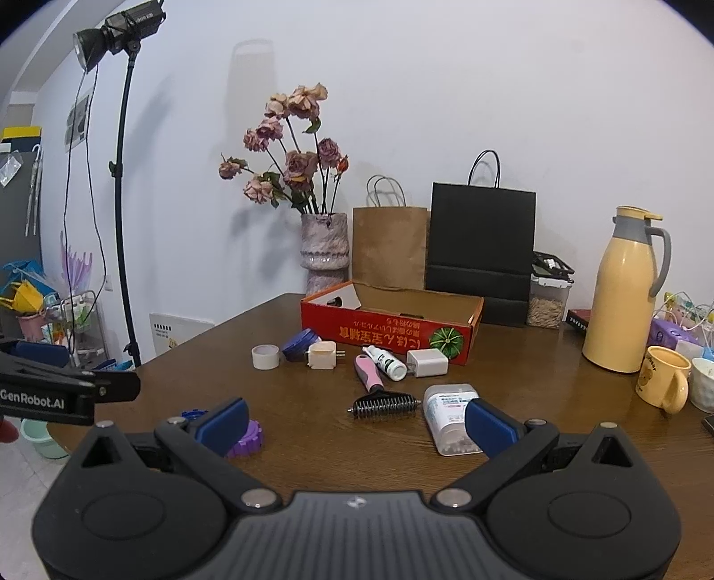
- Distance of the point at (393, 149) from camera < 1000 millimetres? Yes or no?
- yes
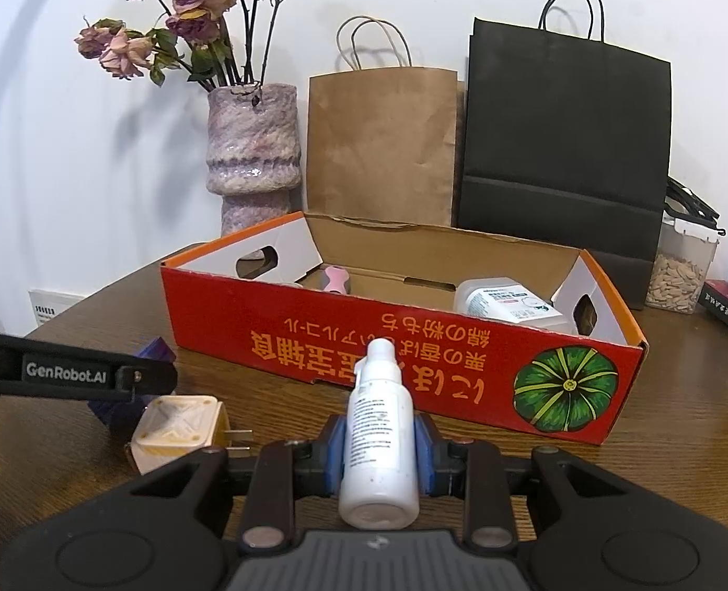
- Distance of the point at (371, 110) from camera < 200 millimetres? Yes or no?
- no
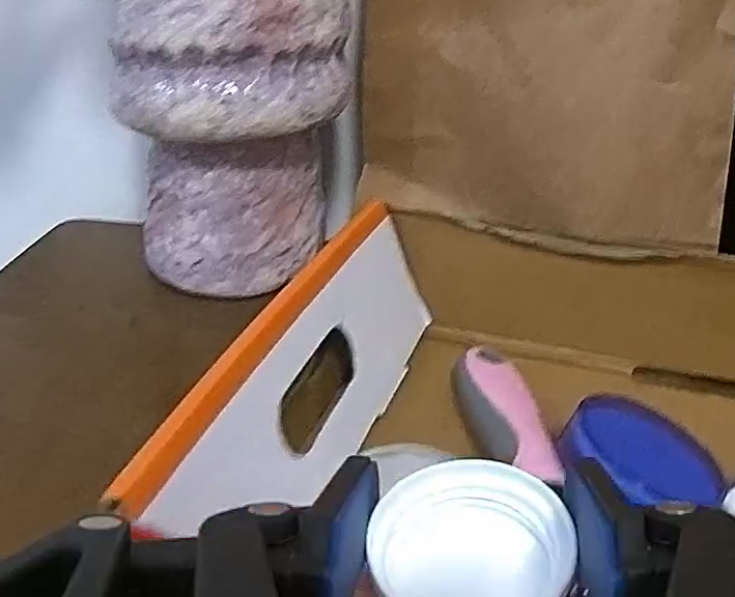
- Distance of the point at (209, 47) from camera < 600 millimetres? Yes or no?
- yes
